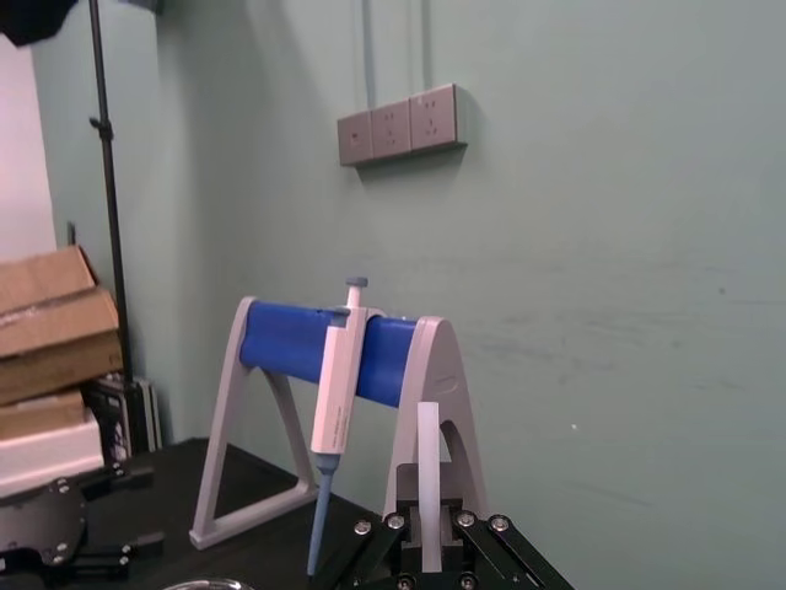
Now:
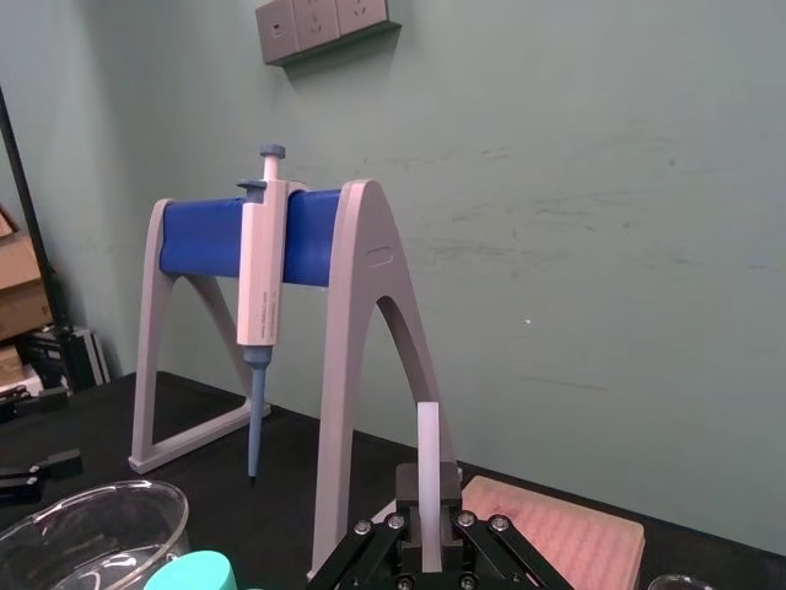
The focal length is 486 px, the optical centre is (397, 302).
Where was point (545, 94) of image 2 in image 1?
[599, 217]
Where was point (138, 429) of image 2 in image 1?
[202, 506]
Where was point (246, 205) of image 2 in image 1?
[330, 329]
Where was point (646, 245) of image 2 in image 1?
[695, 366]
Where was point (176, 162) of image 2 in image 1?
[249, 239]
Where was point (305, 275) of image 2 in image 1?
[376, 393]
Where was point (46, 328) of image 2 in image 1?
[109, 376]
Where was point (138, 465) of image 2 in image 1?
[198, 540]
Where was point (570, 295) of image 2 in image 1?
[617, 406]
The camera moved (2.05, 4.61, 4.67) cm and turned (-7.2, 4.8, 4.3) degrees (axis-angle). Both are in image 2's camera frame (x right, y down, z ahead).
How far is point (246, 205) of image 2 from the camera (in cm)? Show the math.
Same point in image 1: (330, 329)
Lens distortion: small
Corrected for the turn = (330, 329) rotated by (7.2, -4.8, -4.3) degrees = (288, 274)
Shift in y = 274 - 205 = 69 px
Pixels from centre = 274 - 302 = -28 px
Depth = (focal length × move down - pixels from centre × move ahead) / shift = (486 × 4.61 - (-28) × 4.67) / 69 = (2240.46 - (-130.76)) / 69 = 2371.22 / 69 = 34.4 cm
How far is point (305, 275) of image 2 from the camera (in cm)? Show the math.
Same point in image 1: (376, 393)
Lens distortion: small
Corrected for the turn = (376, 393) rotated by (7.2, -4.8, -4.3) degrees = (340, 334)
Shift in y = 334 - 275 = 59 px
Pixels from centre = 334 - 302 = 32 px
Depth = (focal length × move down - pixels from centre × move ahead) / shift = (486 × 4.61 - 32 × 4.67) / 59 = (2240.46 - 149.44) / 59 = 2091.02 / 59 = 35.4 cm
